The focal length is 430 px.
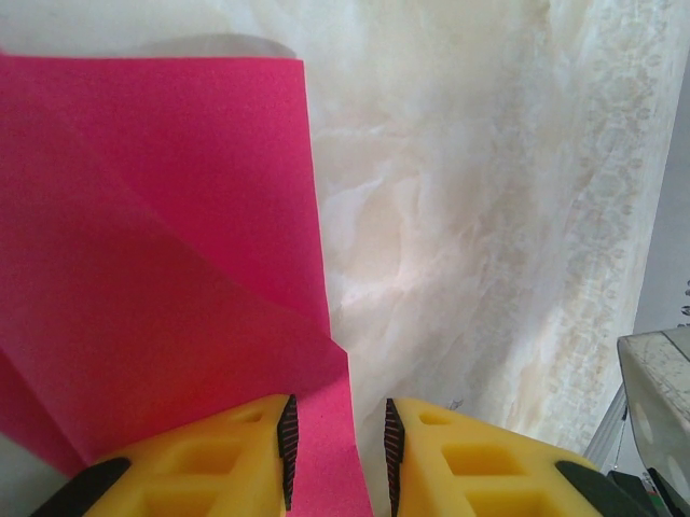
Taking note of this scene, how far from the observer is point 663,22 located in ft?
1.003

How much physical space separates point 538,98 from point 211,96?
148mm

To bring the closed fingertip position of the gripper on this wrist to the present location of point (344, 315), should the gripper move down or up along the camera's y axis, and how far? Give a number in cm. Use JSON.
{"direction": "up", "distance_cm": 2.1}

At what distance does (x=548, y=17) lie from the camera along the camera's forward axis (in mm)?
161

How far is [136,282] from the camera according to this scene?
0.216 feet

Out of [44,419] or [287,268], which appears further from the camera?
[287,268]

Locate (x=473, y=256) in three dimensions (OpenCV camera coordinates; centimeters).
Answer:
(4.9, -0.2, 15.4)

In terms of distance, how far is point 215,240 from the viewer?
0.074m

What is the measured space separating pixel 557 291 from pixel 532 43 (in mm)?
141

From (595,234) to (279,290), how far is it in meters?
0.267

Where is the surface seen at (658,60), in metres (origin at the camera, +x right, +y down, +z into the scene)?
(0.243, -0.153, 0.318)

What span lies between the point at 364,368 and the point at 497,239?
8.2 centimetres

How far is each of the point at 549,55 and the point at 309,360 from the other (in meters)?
0.157

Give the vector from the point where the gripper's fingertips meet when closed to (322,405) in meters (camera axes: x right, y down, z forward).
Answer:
(-0.004, 0.000, 0.008)

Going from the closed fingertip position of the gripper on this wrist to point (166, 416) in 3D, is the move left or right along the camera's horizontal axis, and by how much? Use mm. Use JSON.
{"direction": "left", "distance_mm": 31}

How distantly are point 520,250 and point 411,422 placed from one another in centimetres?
13.1

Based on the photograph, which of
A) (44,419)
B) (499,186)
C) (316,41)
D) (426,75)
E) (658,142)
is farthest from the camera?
(658,142)

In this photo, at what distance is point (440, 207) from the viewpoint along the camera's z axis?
0.130 m

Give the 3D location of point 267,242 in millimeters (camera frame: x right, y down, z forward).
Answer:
(-14, -4, 82)

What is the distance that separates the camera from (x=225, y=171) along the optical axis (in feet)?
0.239

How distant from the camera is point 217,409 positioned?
0.080 m

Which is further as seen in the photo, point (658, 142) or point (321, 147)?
point (658, 142)

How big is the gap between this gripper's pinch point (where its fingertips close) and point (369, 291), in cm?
3.3

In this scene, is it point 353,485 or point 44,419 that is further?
point 353,485

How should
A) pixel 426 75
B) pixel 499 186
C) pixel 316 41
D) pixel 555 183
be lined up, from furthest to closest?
pixel 555 183, pixel 499 186, pixel 426 75, pixel 316 41

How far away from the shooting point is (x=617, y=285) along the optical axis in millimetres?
375

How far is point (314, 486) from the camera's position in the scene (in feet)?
0.344
